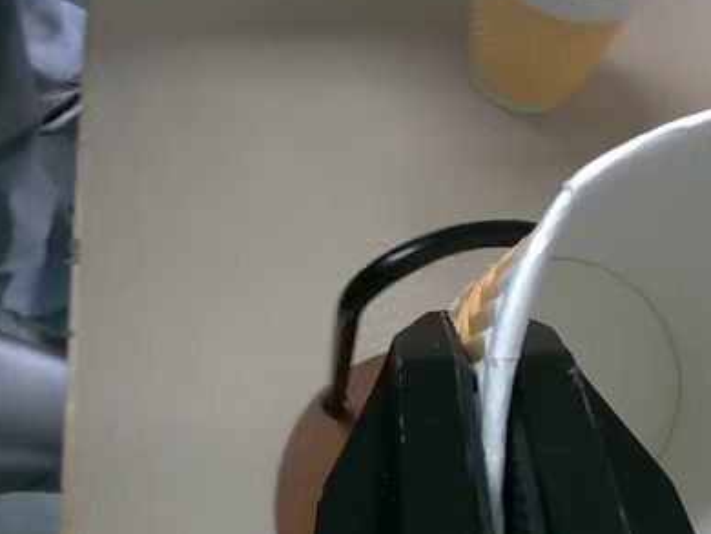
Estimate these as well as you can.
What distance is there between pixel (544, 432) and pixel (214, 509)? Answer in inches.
Approximately 7.9in.
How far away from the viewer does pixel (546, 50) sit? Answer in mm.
Roughly 279mm from the viewpoint.
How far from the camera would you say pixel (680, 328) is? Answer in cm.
Somewhere near 13.6cm.
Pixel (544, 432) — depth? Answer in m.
Close to 0.066m.
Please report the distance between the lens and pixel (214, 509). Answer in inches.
It's roughly 9.6in from the lens.
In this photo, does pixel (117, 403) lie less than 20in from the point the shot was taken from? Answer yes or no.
yes
